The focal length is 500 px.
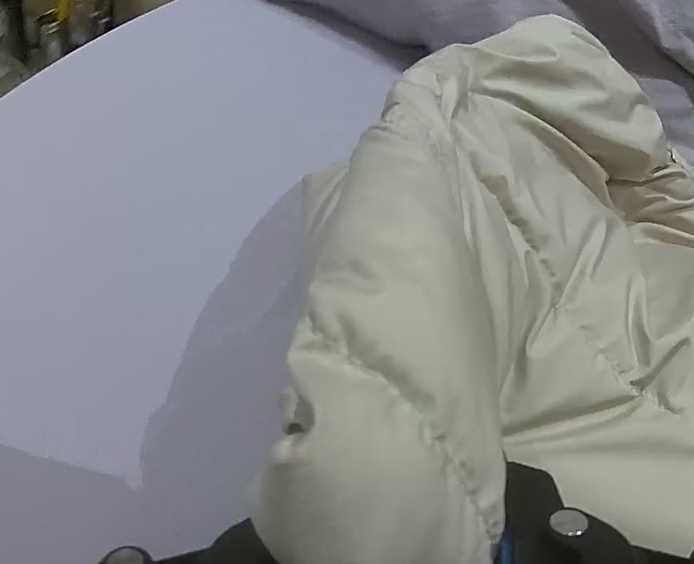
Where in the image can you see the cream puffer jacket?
(584, 308)

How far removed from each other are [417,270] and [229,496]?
0.118 m

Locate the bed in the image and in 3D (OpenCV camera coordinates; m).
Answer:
[45, 267], at (-0.136, -0.008, 0.194)

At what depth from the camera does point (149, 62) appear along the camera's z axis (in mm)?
288

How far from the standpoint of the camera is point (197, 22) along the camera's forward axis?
0.326 meters

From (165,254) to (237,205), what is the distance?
4.3cm

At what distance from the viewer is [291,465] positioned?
2.71 inches

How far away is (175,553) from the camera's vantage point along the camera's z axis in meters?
0.146

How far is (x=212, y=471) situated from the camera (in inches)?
6.46

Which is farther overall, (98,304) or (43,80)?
(43,80)

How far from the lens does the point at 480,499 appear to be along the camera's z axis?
0.246 feet

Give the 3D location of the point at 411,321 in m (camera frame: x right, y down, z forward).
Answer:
(0.011, 0.007, 0.084)

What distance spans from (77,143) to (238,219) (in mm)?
111

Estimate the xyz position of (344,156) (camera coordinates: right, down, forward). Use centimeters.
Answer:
(-0.2, -6.8, 26.5)

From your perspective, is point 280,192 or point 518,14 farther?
point 518,14

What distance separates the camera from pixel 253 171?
246 millimetres

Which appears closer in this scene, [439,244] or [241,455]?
[439,244]

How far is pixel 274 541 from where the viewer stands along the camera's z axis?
0.068m
